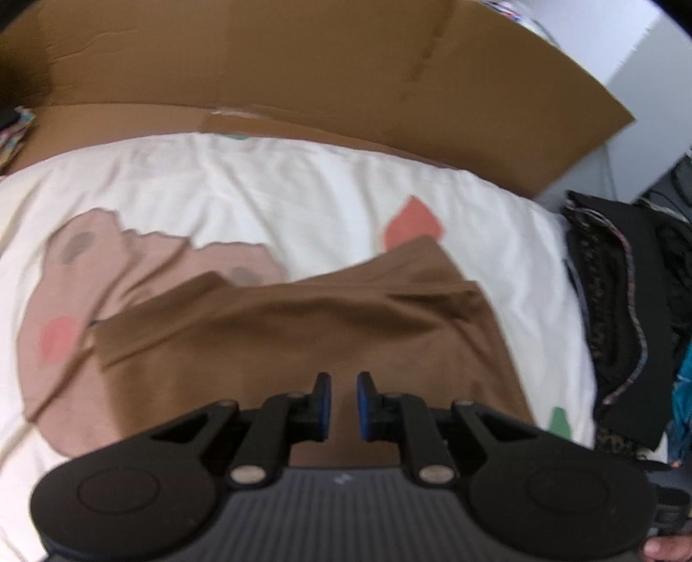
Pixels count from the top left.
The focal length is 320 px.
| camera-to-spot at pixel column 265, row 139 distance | 29.0 centimetres |
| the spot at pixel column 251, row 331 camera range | 17.5 centimetres |
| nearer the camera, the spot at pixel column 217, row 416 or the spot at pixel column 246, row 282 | the spot at pixel column 217, row 416 |
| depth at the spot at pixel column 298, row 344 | 18.7 centimetres |
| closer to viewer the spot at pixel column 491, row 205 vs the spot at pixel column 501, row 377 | the spot at pixel column 501, row 377 |
